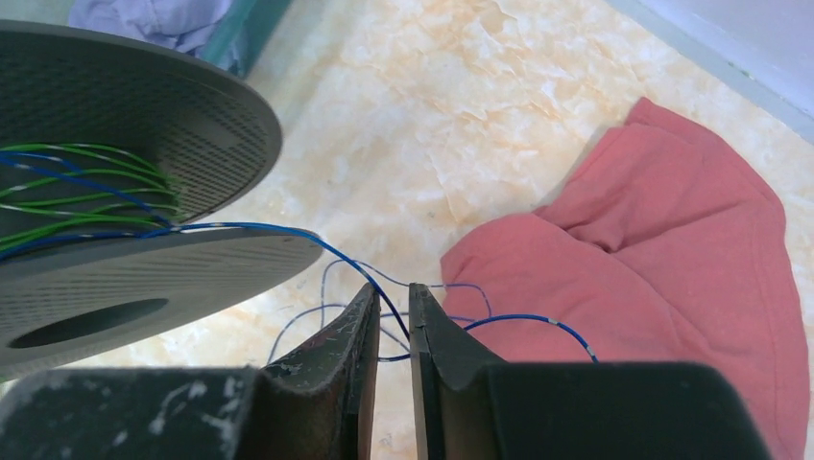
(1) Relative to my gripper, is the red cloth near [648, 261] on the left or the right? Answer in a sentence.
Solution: To center on the red cloth near [648, 261], the arm must translate right.
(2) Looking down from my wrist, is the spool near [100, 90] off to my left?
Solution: yep
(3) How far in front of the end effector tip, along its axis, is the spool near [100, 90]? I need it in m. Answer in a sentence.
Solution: Measured along the approach axis, the fingertips are short of the spool near [100, 90] by 0.041 m.
